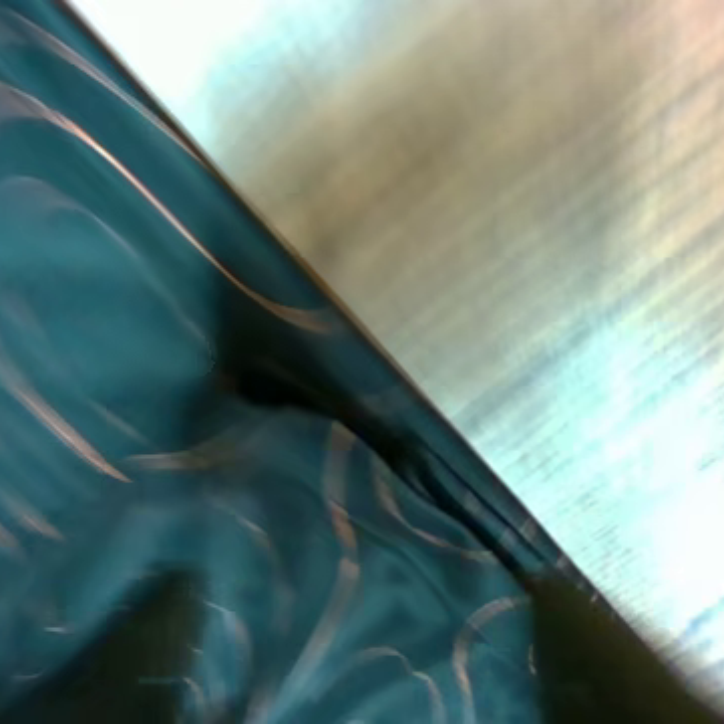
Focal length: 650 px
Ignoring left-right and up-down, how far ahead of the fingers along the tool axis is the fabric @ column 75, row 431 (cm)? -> Estimated 6.7 cm.
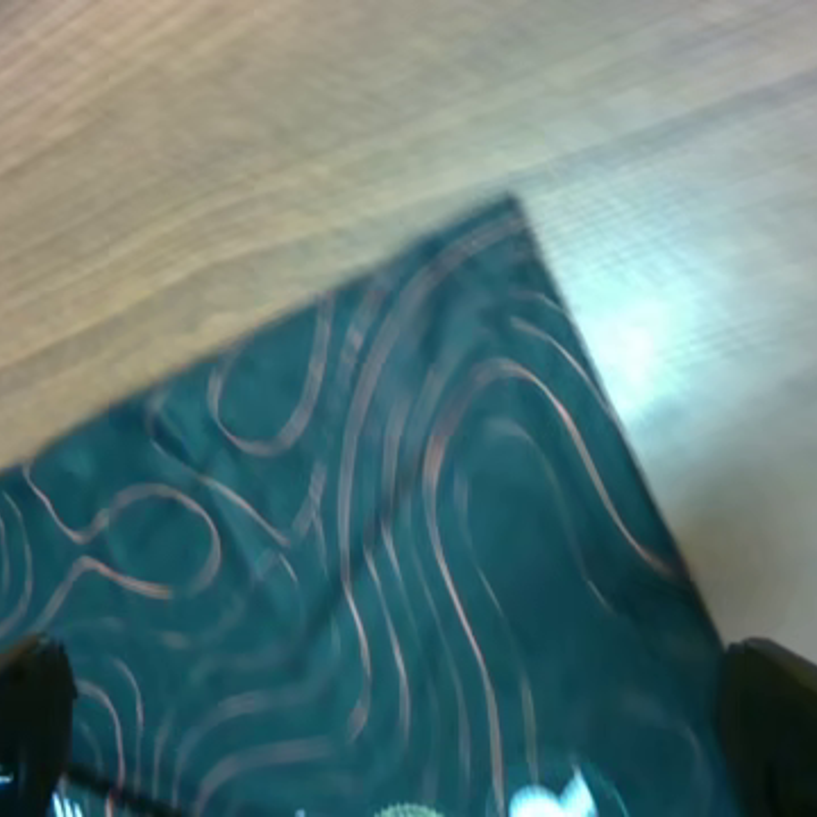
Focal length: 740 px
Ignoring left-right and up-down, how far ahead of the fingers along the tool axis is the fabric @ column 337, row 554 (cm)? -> Estimated 14.6 cm.
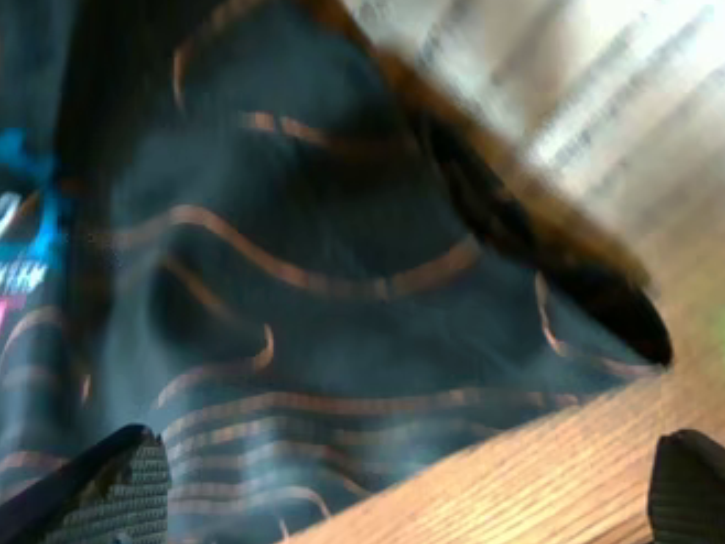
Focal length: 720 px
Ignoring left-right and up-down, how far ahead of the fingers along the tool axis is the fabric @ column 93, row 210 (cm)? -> Estimated 2.2 cm.
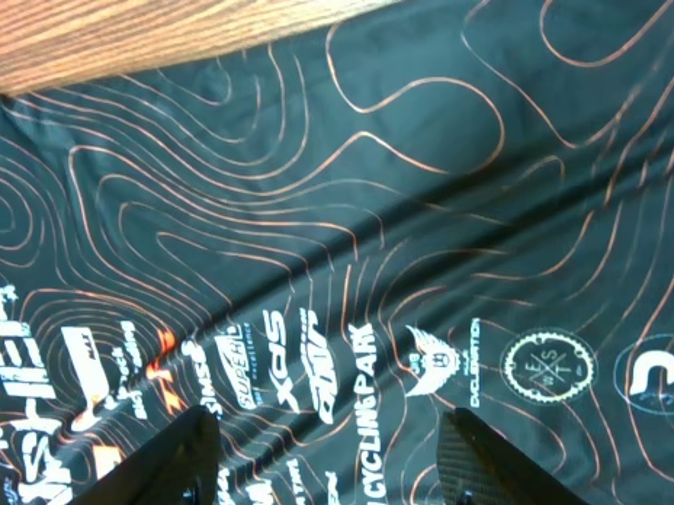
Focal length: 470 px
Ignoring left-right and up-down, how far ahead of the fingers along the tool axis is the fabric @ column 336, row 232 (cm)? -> Estimated 15.9 cm.
